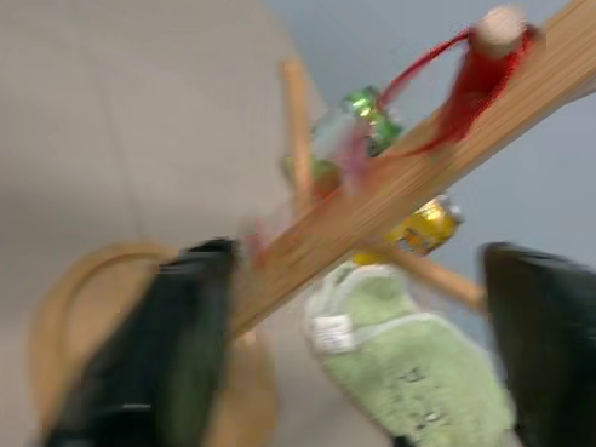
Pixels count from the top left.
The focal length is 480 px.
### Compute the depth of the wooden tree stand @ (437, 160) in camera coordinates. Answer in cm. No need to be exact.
16

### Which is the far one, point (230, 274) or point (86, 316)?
point (86, 316)

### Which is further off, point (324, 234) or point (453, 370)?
point (453, 370)

